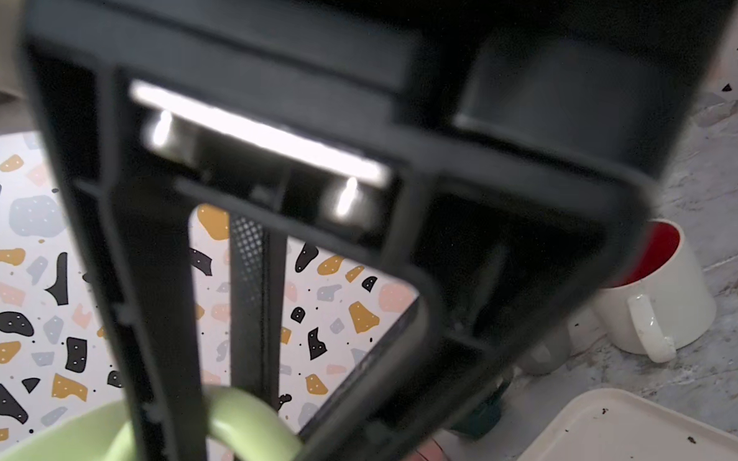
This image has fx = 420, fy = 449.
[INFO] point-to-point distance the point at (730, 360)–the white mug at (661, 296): 6.6 cm
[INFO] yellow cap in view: no
